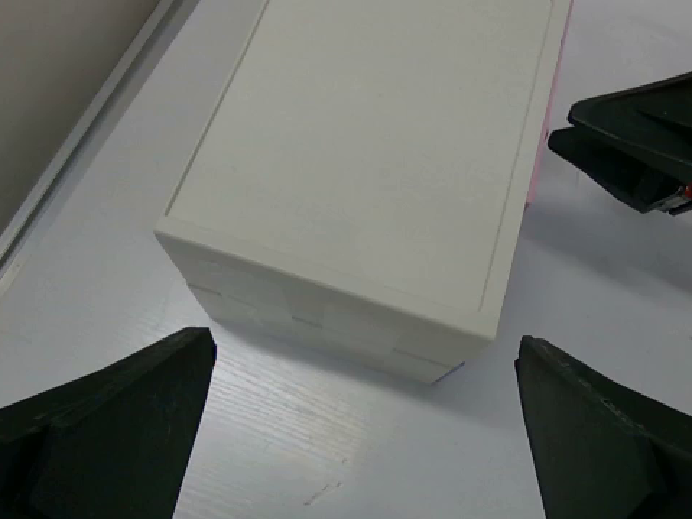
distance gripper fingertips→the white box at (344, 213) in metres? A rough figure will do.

0.14m

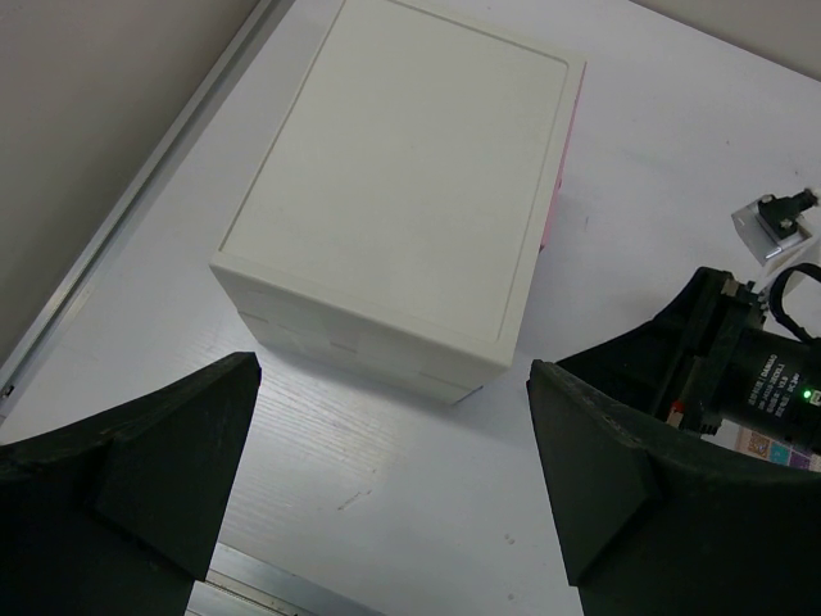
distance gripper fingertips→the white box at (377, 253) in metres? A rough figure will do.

0.14m

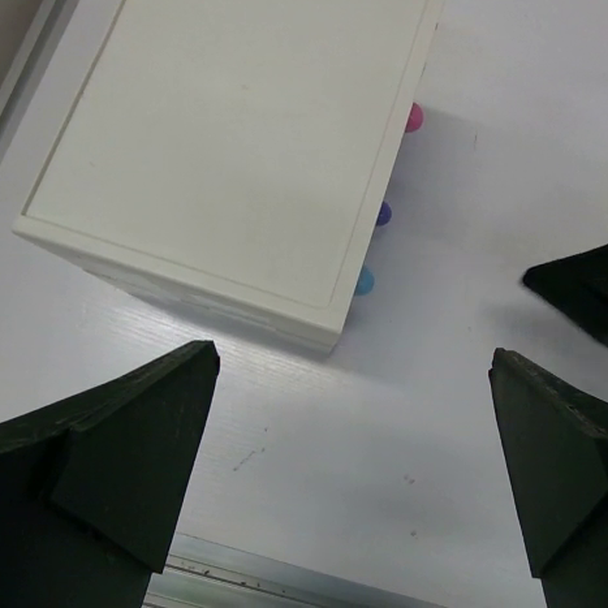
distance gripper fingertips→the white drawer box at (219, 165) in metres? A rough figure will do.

0.16m

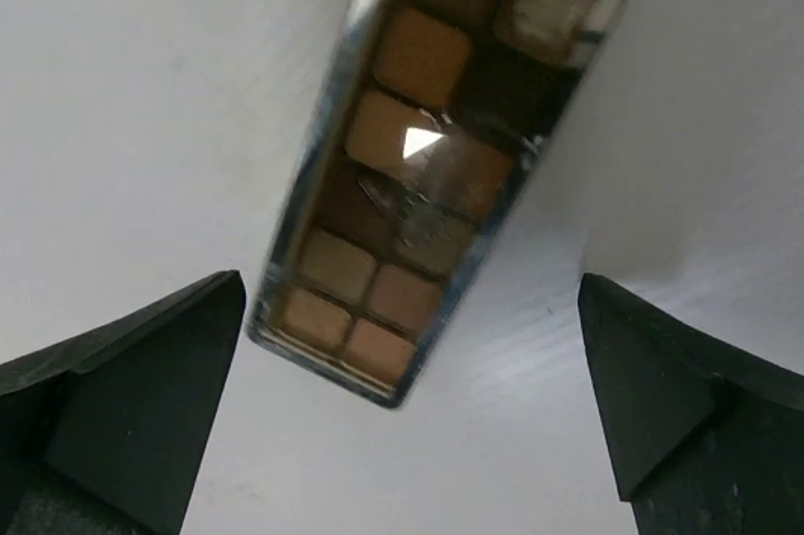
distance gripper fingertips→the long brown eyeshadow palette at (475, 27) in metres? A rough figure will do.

0.06m

